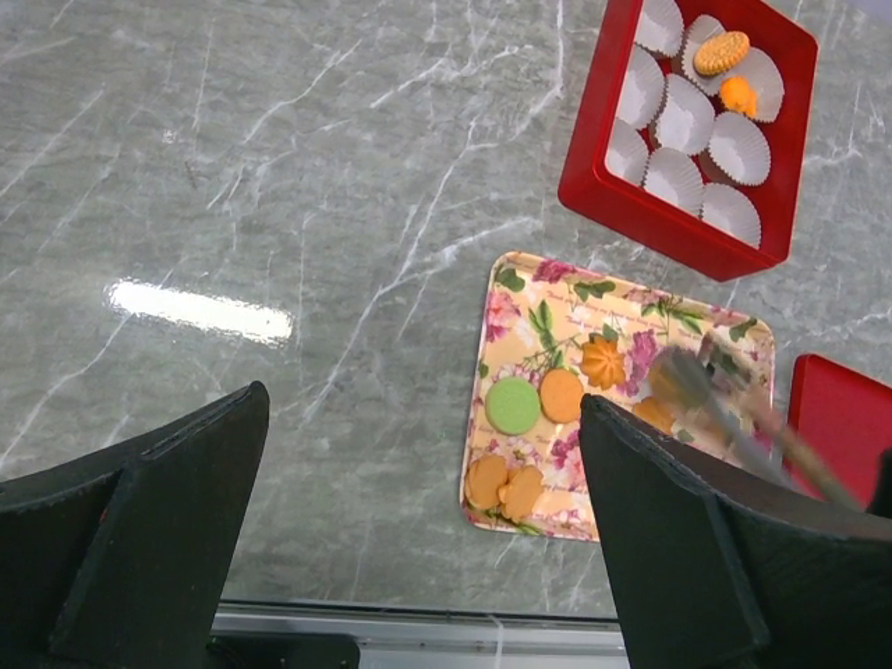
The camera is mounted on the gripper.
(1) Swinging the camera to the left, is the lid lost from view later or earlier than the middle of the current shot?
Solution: earlier
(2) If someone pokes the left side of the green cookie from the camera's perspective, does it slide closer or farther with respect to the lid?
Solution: closer
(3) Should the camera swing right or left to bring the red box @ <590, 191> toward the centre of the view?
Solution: right
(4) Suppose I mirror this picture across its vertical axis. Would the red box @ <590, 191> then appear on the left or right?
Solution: left
